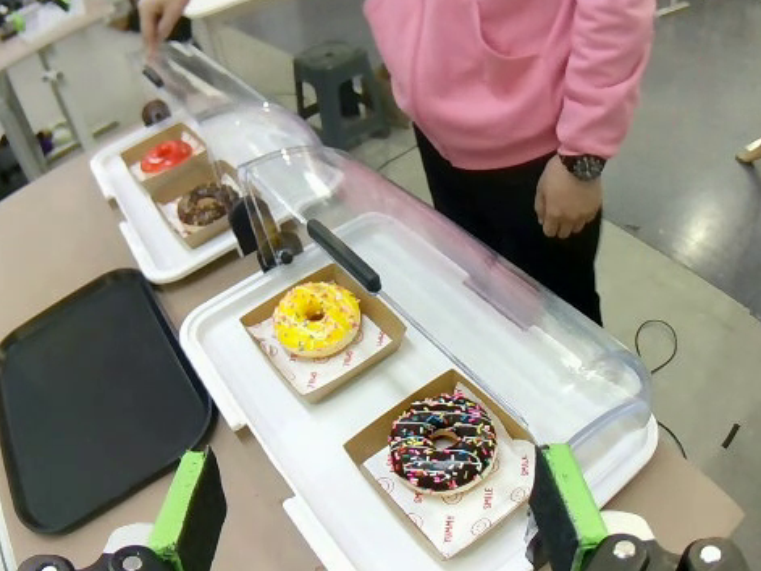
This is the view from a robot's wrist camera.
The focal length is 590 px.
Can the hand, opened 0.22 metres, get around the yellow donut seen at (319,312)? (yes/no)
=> yes
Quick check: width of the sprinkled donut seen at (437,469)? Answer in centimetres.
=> Best guess: 9.4 centimetres.
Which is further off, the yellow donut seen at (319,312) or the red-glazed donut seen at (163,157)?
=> Farther: the red-glazed donut
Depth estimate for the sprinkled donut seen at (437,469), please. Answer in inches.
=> Its depth is about 19.0 inches.
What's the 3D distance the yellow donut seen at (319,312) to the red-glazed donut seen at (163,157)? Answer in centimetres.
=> I'd say 51.4 centimetres.
